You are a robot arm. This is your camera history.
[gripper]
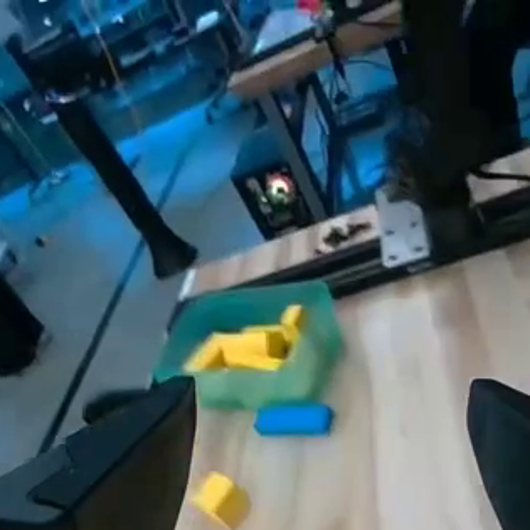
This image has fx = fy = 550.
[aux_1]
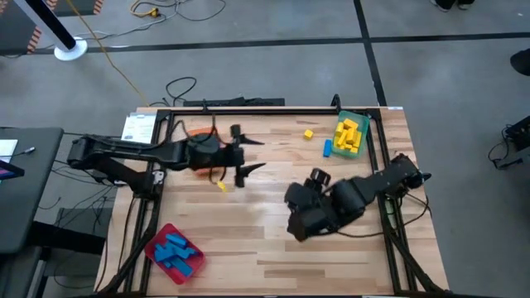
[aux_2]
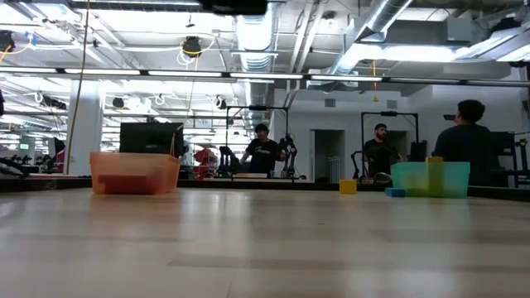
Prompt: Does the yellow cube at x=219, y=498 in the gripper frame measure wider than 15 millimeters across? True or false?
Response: true

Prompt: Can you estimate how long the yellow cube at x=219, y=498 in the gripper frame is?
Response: 48 millimeters

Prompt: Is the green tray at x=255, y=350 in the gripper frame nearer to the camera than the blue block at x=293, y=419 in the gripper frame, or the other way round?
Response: the blue block

